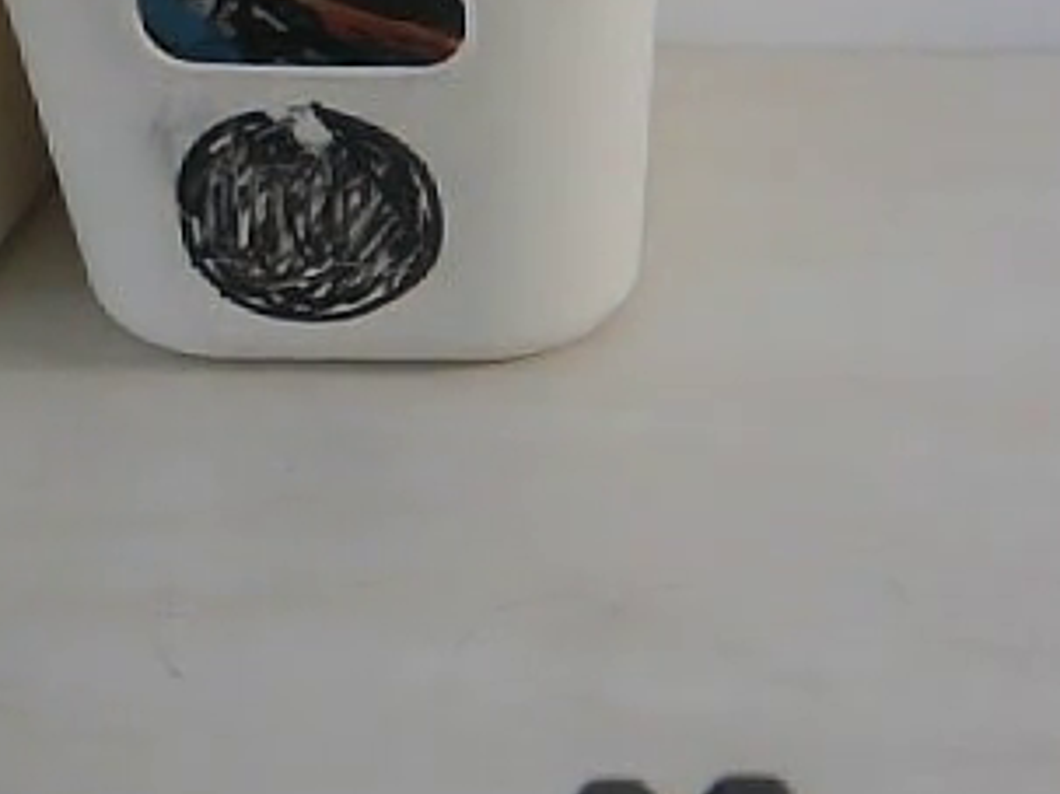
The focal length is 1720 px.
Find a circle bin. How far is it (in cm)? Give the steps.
Pixel: (330, 61)
Edge pixels: (12, 15), (652, 15)
Span in the image = 652 - 12 = 640 px
Real span ≈ 15.7 cm
Depth = focal length × real span / span in the image = 1720 × 15.7 / 640 = 42.2 cm
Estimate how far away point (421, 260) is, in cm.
45.5
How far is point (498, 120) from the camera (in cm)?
43.1
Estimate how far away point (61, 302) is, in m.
0.506
